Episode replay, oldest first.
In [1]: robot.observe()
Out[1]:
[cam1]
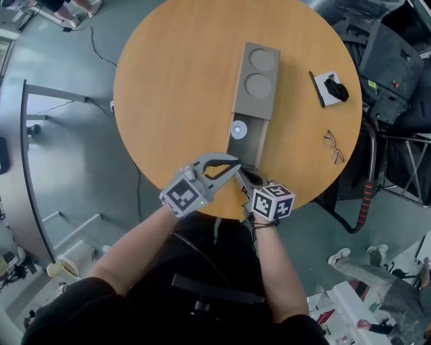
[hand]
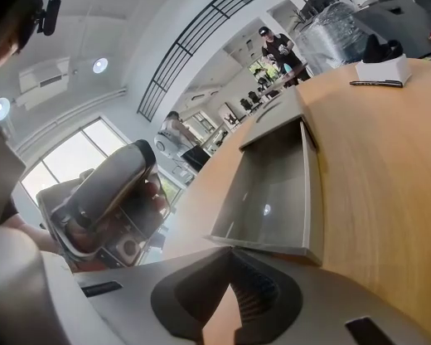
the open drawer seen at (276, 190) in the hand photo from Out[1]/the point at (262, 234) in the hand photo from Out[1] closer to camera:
The point at (262, 234) in the hand photo from Out[1].
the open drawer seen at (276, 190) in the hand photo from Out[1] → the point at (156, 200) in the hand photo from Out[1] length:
16.2 cm.
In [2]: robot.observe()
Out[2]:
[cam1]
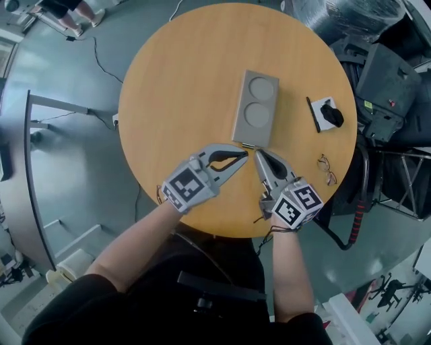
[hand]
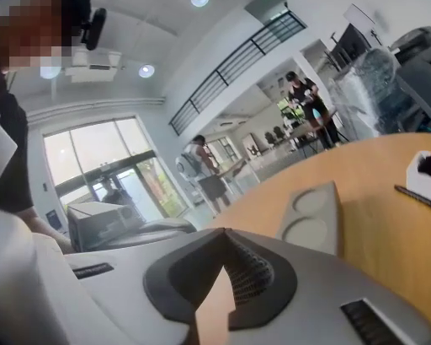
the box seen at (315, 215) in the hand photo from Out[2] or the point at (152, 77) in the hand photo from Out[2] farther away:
The point at (152, 77) in the hand photo from Out[2].
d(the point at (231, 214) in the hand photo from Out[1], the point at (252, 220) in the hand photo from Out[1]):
3.3 cm.
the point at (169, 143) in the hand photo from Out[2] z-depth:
558.5 cm.
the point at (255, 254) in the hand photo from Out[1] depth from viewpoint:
8.3 cm.
